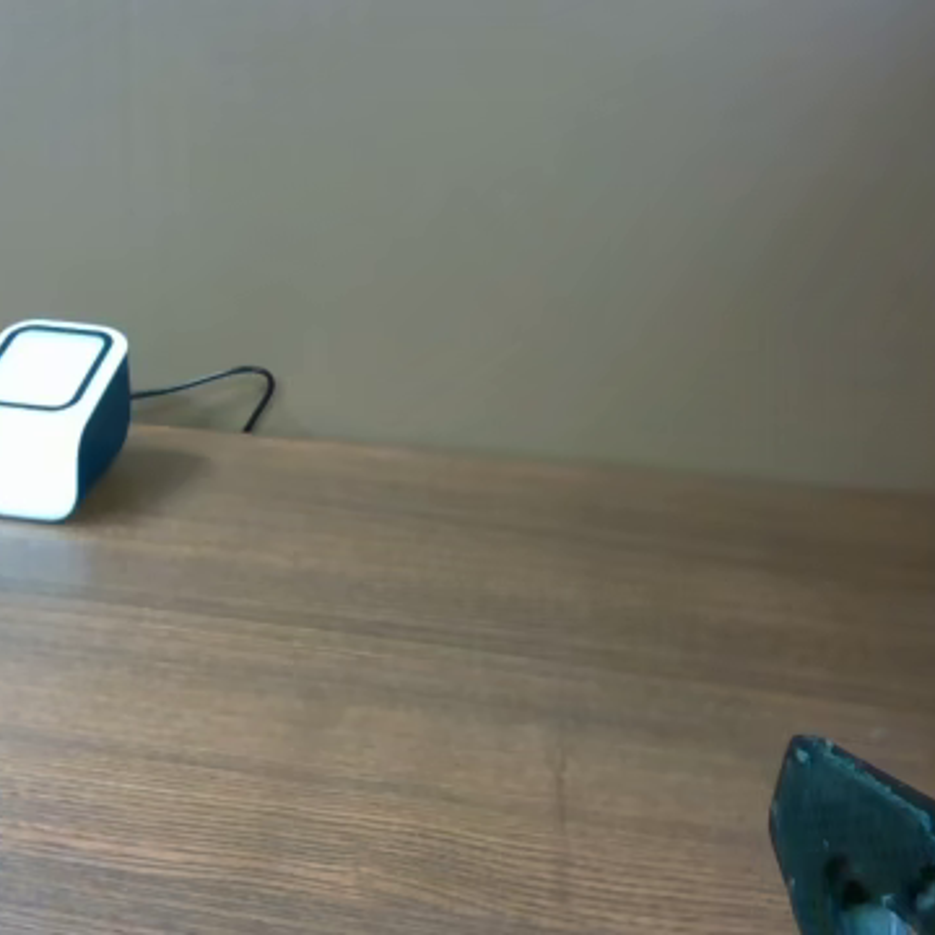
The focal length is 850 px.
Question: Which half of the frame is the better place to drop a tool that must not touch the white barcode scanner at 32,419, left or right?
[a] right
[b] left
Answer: [a]

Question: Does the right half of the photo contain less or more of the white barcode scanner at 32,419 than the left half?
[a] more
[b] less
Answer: [b]

